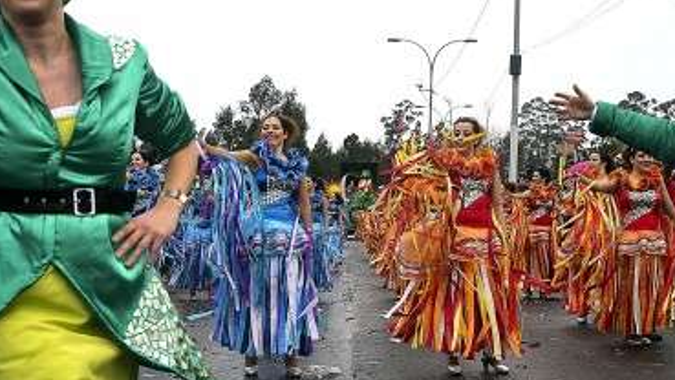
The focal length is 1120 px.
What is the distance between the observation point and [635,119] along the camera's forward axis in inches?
218

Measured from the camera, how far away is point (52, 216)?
293cm

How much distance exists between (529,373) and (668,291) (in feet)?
9.98

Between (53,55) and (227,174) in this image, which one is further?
(227,174)

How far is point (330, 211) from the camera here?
20.7 m

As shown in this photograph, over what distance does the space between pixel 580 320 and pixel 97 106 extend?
1086 centimetres

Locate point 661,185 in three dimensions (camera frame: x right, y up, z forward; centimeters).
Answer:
(305, 4, 1061)

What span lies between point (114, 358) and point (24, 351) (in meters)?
0.26

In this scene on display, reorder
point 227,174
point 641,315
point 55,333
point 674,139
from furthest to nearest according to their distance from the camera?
1. point 641,315
2. point 227,174
3. point 674,139
4. point 55,333

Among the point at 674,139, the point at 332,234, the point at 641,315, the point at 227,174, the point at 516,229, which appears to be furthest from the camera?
the point at 332,234

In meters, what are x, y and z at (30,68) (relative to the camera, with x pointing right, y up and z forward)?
(-0.83, 0.33, 3.03)

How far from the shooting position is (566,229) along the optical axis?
54.0ft

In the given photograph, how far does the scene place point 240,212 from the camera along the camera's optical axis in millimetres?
8913

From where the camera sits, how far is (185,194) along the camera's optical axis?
11.1 feet

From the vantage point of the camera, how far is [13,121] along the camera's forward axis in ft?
9.62

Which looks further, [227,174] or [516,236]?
[516,236]

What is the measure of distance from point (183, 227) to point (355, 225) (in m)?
28.9

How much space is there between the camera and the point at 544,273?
60.5 feet

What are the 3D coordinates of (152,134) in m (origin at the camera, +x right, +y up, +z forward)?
(-0.57, 0.17, 3.42)

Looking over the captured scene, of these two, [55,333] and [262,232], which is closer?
[55,333]

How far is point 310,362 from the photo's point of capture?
938 cm

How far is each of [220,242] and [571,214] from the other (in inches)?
366

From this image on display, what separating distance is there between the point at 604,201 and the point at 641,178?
3.60 feet
